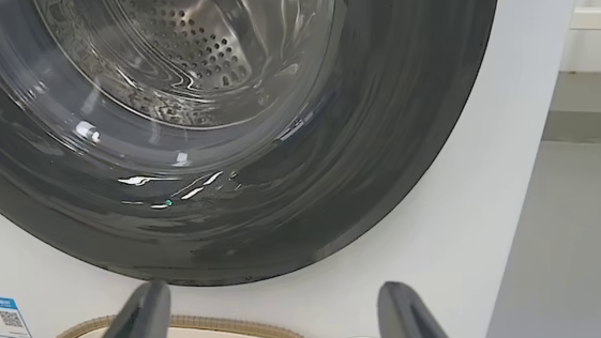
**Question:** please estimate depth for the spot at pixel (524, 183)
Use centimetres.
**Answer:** 40.0

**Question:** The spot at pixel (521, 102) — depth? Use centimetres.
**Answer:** 37.2

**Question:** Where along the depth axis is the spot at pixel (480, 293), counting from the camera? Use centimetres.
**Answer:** 45.2

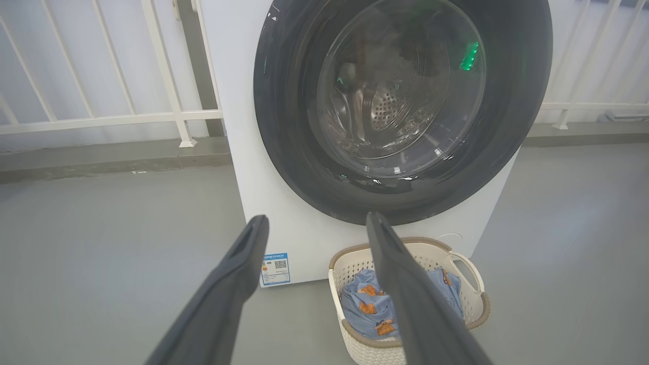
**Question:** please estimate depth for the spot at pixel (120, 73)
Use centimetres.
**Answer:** 93.3

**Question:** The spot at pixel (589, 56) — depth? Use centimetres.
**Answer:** 123.2

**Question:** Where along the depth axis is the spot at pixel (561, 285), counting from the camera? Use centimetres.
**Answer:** 59.9

